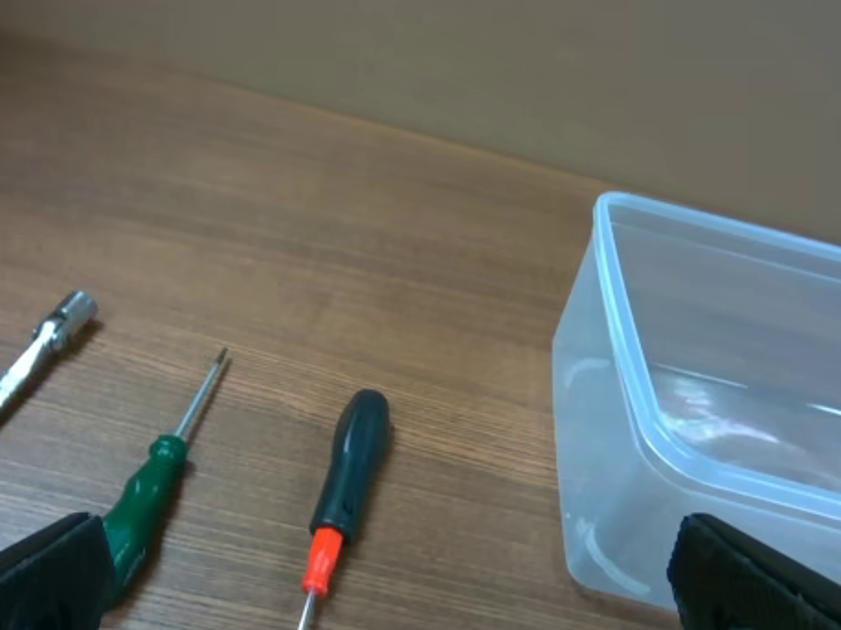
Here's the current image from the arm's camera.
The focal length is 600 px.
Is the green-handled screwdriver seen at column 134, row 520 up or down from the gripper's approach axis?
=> Down
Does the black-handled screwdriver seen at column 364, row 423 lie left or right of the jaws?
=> Left
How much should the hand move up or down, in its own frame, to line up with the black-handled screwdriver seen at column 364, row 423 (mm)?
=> 83 millimeters down
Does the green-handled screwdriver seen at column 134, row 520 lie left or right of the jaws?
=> Left
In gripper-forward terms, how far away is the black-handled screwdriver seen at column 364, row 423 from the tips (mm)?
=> 153 millimeters
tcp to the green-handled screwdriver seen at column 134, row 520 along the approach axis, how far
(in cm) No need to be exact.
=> 10 centimeters
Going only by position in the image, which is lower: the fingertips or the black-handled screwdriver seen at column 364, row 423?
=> The fingertips
